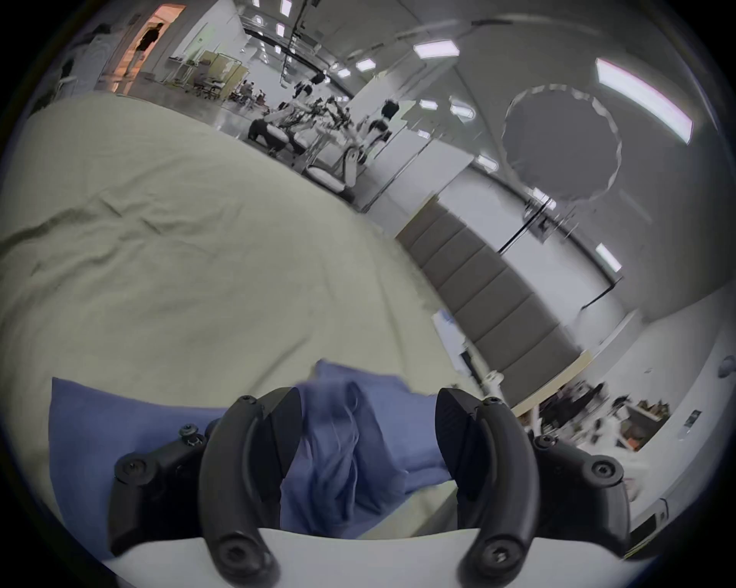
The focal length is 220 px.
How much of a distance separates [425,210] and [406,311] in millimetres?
869

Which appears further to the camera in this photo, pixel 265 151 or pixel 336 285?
pixel 265 151

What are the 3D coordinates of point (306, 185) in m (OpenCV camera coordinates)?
(-0.251, -0.448, 0.798)

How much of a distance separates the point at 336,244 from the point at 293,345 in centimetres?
37.0

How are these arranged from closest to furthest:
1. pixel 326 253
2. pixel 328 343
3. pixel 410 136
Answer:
pixel 328 343 < pixel 326 253 < pixel 410 136

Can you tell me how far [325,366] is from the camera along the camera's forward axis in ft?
0.800

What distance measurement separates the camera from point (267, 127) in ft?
8.331

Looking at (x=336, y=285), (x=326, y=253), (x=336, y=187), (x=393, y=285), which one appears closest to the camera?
(x=336, y=285)

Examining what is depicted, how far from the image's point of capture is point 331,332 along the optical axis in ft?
0.998

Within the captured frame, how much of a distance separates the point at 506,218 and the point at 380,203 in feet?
18.307

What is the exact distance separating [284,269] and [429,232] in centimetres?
98.9

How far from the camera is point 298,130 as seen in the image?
377.1cm

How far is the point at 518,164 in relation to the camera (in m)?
1.020

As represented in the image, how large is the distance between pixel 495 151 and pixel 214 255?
10144 mm

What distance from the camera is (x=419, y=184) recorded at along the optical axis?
2835 mm

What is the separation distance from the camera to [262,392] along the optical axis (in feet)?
0.559

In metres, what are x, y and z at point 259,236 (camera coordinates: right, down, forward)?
(-0.183, -0.100, 0.331)

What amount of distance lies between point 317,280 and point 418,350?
0.869 feet

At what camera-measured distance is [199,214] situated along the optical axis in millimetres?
249

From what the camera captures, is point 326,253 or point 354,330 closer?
point 354,330

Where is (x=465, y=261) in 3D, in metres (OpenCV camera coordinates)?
(0.457, -0.159, 0.947)

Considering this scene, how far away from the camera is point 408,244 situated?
4.014 feet
